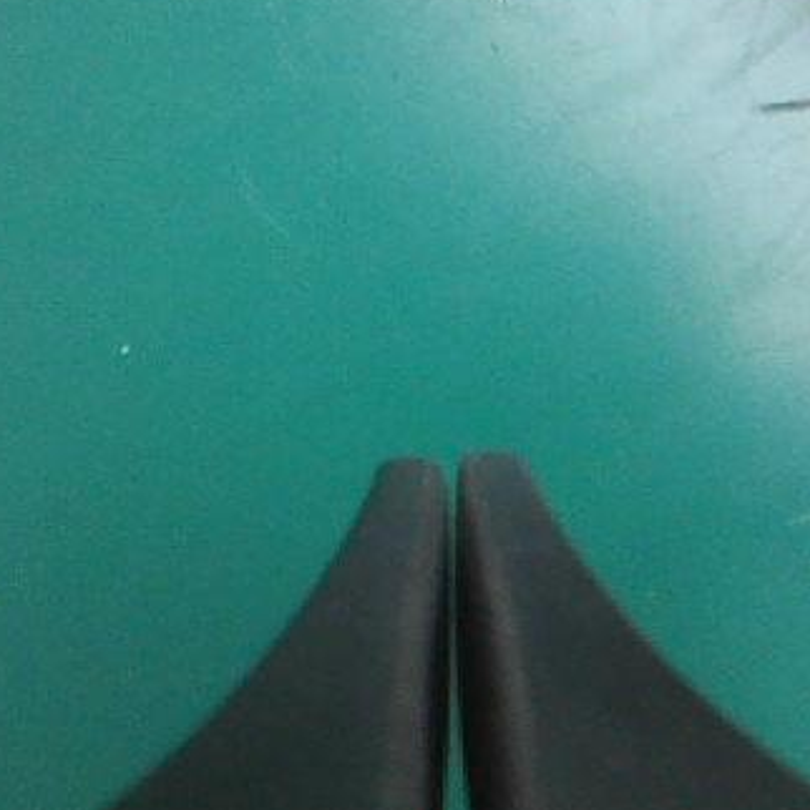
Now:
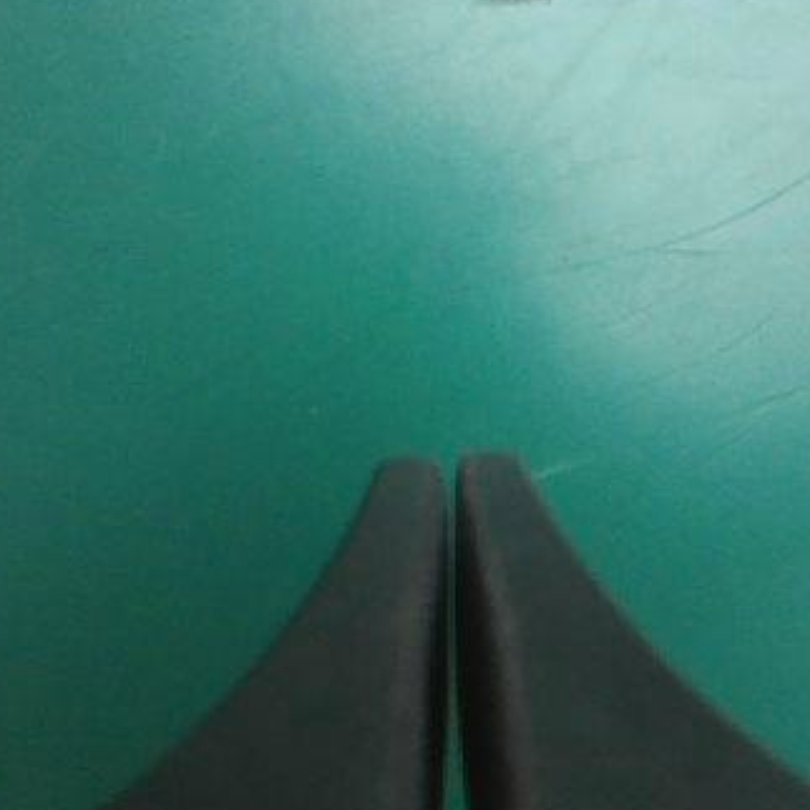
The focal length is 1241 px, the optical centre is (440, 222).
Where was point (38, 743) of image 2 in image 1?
hidden
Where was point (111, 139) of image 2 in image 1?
[452, 229]
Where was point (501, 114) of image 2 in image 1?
[779, 204]
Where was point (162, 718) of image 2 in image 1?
hidden
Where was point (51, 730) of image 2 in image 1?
hidden
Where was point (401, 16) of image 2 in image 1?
[690, 123]
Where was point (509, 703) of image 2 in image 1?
on the gripper
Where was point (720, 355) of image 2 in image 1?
out of view
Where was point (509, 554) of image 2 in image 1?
on the gripper
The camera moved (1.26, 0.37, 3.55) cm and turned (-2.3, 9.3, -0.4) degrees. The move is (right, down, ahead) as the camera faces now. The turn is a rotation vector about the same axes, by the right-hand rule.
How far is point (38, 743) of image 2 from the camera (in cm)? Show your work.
Same point in image 1: hidden, so can't triangulate
Depth ≈ 16.9 cm
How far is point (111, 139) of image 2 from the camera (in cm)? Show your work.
Same point in image 1: (452, 229)
Lens distortion: small
With the camera's turn undone = (452, 229) rotated by (2.3, -9.3, 0.4) degrees = (249, 178)
Disparity in x = 249 - 111 = 138 px
Pixels from centre = 249 - 440 = -191 px
Depth = (focal length · move right - pixels from centre · move ahead) / disparity = (1241 · 1.26 - (-191) · 3.55) / 138 = (1563.66 - (-678.05)) / 138 = 2241.71 / 138 = 16.2 cm
